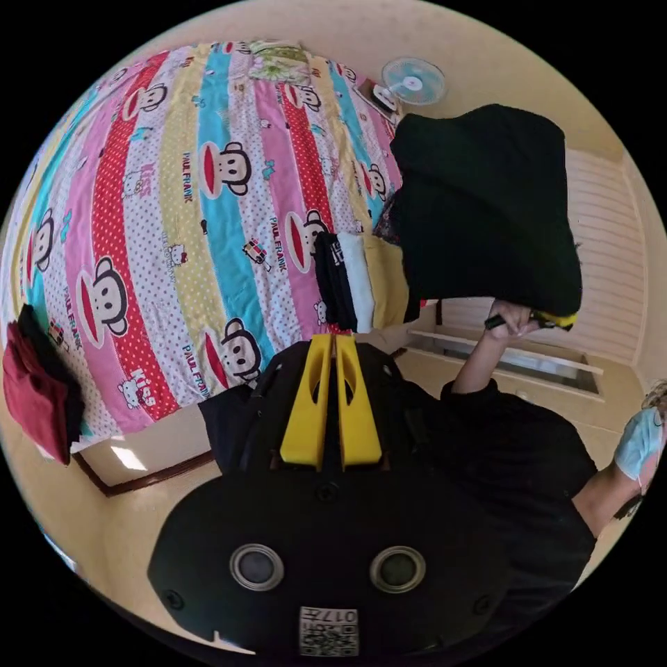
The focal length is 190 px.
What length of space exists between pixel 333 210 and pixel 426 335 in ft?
5.363

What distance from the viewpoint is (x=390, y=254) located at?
0.528m

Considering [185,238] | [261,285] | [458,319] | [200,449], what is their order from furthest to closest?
[458,319], [200,449], [261,285], [185,238]

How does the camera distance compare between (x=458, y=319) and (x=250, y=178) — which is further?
(x=458, y=319)

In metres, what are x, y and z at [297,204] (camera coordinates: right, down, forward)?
(-0.114, -0.379, 0.465)

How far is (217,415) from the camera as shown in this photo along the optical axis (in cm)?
41.6

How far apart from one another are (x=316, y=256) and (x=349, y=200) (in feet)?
0.825

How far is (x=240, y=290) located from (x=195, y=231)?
0.594ft

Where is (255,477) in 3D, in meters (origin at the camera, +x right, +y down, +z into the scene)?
(-0.025, 0.042, 0.048)

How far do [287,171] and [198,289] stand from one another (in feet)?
1.320

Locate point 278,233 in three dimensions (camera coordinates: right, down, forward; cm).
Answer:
(-15.5, -28.1, 45.8)

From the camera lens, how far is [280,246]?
470 mm

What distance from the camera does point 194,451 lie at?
0.826 meters

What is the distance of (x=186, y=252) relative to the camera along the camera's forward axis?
12.84 inches

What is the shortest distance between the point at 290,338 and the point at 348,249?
291 millimetres

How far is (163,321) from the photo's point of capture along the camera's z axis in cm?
32.1

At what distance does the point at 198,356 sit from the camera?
1.241 feet

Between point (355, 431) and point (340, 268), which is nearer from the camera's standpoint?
point (355, 431)

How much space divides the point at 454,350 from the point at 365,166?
1.795 m

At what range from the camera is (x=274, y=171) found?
0.399 m

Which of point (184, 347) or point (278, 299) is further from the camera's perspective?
point (278, 299)

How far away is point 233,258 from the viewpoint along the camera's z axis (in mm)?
401

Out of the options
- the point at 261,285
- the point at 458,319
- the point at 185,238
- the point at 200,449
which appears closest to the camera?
the point at 185,238
